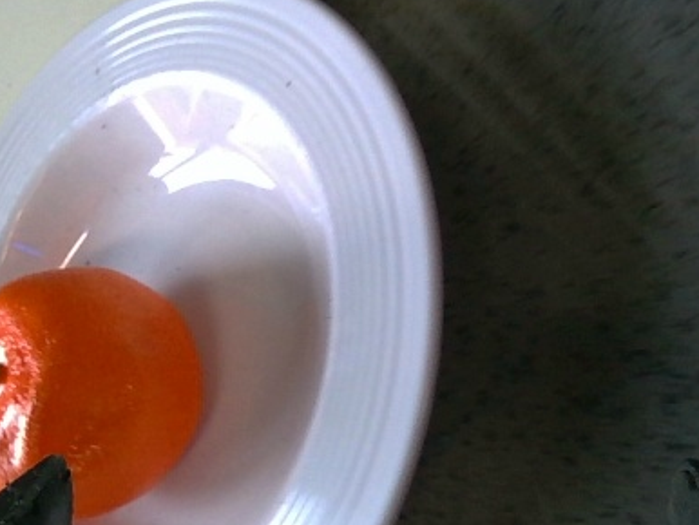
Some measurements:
[request] For the orange located at (76, 364), what's the left/right correction for the gripper?
(1) right by 6.8 cm
(2) left by 6.8 cm
[reply] 2
[request] If the hand keeps moving straight where it points, how far until the fingertips are level with the orange located at (76, 364)?
(1) 14.0 cm
(2) 7.8 cm
[reply] 2
